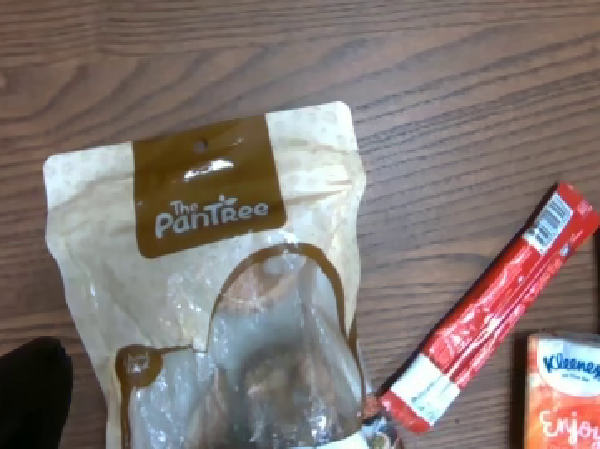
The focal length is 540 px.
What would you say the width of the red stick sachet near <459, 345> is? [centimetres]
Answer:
About 3.0 centimetres.
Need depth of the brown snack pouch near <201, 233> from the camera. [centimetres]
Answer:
About 25.3 centimetres.
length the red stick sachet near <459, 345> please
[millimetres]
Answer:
About 157 millimetres.
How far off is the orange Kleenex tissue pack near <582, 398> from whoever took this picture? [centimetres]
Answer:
About 26.7 centimetres.
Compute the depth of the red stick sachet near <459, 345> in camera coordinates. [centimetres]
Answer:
About 28.6 centimetres.
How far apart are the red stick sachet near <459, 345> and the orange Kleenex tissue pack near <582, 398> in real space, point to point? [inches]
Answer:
About 2.5 inches.
